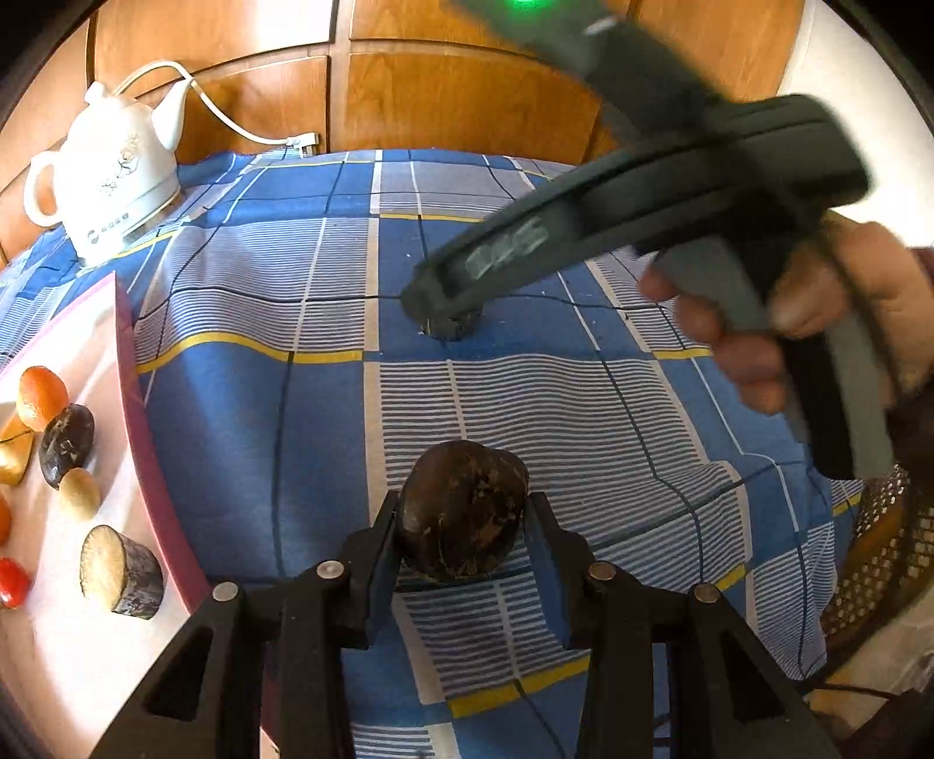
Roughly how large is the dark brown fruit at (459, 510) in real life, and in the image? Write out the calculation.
Actual span ≈ 4.2 cm
Edge pixels: (440, 580), (478, 443)
Apparent span = √((478 - 440)² + (580 - 443)²) = 142 px
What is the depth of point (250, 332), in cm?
15.5
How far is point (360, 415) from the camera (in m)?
0.15
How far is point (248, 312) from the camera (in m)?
0.16
